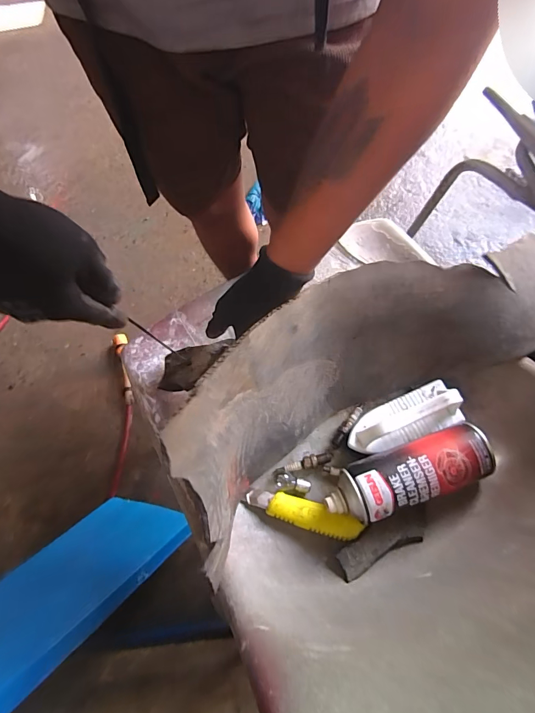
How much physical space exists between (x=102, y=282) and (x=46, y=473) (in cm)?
79.6

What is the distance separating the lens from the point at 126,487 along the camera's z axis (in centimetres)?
87.3

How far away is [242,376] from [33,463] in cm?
80.9

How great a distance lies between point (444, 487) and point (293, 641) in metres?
0.234

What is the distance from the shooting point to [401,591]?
353 mm

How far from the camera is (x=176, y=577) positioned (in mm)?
822

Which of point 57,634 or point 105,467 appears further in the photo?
point 105,467

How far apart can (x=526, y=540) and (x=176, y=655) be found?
2.092ft

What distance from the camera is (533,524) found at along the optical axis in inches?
13.44

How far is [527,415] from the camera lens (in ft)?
1.439

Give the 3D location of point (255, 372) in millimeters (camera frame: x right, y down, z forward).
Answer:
(-13, 16, 386)

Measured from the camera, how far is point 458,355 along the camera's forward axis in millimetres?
476

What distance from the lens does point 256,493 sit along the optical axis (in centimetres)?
46.4

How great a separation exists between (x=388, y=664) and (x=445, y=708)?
0.136 feet

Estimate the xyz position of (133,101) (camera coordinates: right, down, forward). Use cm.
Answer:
(-14.7, -28.1, 41.5)

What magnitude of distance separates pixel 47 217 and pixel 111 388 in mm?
771

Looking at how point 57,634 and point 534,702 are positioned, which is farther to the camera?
point 57,634

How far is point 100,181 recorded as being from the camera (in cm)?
128.8

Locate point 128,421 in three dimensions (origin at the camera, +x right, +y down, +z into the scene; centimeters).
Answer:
(-34.3, 16.1, 93.3)

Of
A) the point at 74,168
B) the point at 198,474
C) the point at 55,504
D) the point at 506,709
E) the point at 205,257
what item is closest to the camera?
the point at 506,709

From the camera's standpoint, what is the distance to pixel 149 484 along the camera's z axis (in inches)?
34.32

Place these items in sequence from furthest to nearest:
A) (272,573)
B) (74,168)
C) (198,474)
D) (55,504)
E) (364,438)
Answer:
(74,168) → (55,504) → (364,438) → (272,573) → (198,474)

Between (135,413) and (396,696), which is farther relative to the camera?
(135,413)
